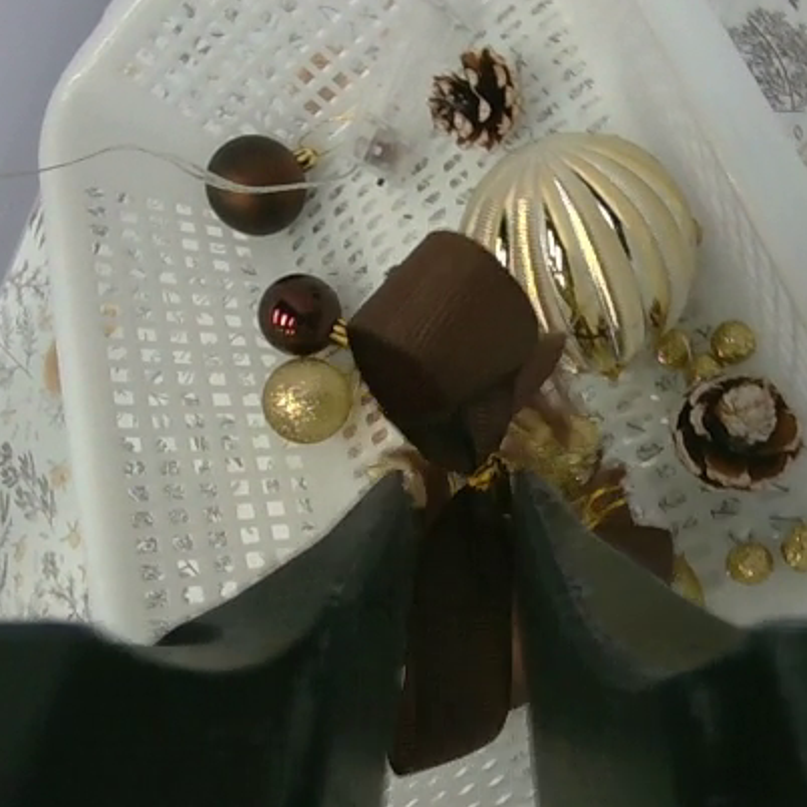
Query: To keep a tool well away from the glitter gold ball seen at x=308, y=400, on which side of the pine cone seen at x=478, y=99 should it wait, right or left in the image?
Result: right
Query: Because of the brown ball seen at x=259, y=161, which side of the frame is the safe lane, right or left?
Result: right
Query: If the pine cone seen at x=478, y=99 were nudged slightly to the left from the camera's view, would the pine cone seen at x=478, y=99 and the glitter gold ball seen at x=308, y=400 end up further apart or closer together?
Result: closer together
Query: Which side, right or left, should the arm veer to deliberately nudge the white basket seen at x=253, y=29?
Result: left
Query: If you convert top-origin pixel y to y-up coordinates using y' = height - y, which has the smaller y', the pine cone seen at x=478, y=99 or the glitter gold ball seen at x=308, y=400?
Result: the glitter gold ball
